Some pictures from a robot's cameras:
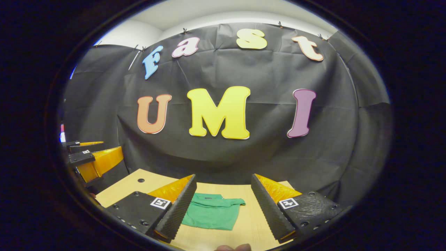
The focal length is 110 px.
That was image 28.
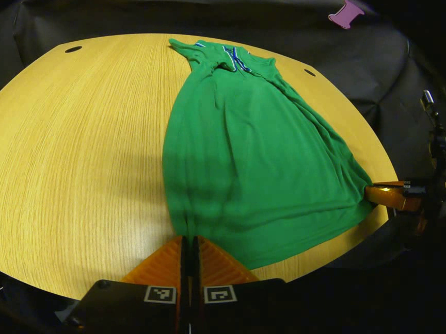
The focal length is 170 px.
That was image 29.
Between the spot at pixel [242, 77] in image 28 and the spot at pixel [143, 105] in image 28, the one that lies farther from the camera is the spot at pixel [143, 105] in image 28.
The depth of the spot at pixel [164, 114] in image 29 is 18.3 cm.
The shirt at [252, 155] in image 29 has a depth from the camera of 18.3 cm.
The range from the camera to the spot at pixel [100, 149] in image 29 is 13.5 cm.
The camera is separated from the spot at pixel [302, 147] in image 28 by 53.7 cm.
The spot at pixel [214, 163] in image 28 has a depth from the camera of 63.0 cm.
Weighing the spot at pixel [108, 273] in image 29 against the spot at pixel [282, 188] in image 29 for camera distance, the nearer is the spot at pixel [108, 273] in image 29.
